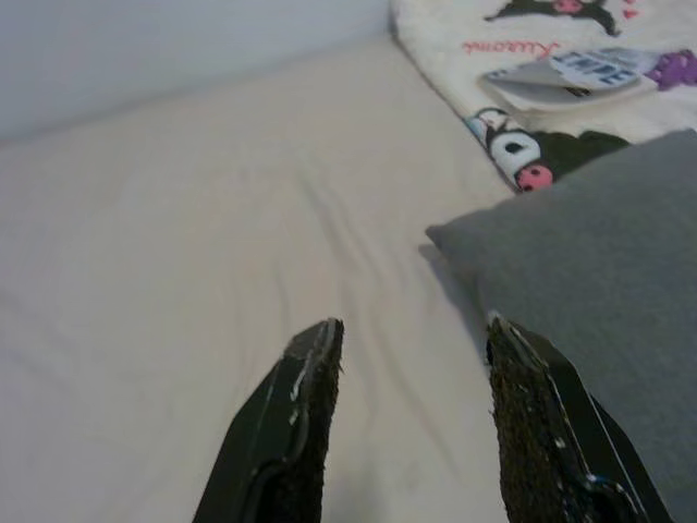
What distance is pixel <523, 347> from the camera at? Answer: About 9.1 centimeters from the camera.
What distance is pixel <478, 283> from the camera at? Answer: About 42.0 centimeters from the camera.
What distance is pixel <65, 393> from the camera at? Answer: About 46.1 centimeters from the camera.
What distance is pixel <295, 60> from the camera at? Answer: About 85.8 centimeters from the camera.
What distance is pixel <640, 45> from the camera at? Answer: About 65.8 centimeters from the camera.
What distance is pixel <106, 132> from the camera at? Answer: About 81.6 centimeters from the camera.
